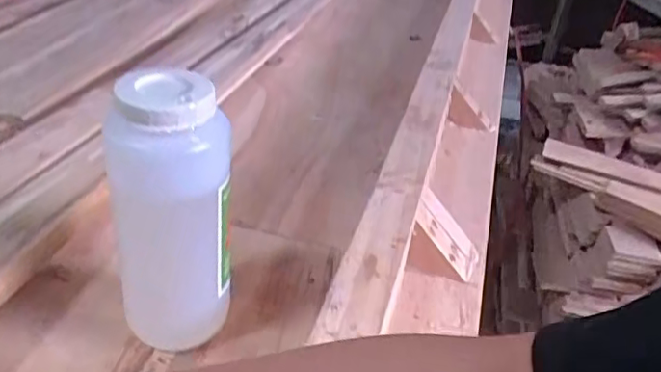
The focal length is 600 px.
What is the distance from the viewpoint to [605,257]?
3.723 ft

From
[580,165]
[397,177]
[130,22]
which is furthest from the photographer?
[580,165]

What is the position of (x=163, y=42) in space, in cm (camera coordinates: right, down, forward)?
(-30.3, -26.0, 108.3)

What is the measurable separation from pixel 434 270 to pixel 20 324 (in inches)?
14.19

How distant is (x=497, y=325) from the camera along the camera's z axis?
1381mm

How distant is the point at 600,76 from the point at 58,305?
1.205m

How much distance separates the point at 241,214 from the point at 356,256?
192mm

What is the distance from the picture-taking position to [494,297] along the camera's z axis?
1438 mm

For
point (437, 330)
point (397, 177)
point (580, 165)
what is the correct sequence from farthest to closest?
1. point (580, 165)
2. point (397, 177)
3. point (437, 330)

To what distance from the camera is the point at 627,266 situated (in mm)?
1073

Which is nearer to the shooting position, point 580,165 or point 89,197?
point 89,197

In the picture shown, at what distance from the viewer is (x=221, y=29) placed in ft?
3.384

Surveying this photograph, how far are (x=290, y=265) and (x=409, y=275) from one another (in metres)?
0.110

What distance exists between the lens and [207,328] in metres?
0.466

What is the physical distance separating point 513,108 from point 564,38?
294 millimetres

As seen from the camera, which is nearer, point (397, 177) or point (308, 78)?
point (397, 177)

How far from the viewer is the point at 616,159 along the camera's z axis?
1.218m

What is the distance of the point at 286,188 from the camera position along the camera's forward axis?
67.1 centimetres

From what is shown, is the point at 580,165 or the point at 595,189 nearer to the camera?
the point at 595,189

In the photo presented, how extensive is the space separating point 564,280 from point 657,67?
0.565 m

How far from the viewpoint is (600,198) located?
113.8 cm

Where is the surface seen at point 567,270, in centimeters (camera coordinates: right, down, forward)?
(47.1, 16.8, 118.8)

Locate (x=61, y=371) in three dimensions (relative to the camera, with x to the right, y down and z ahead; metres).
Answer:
(-0.203, 0.140, 0.449)
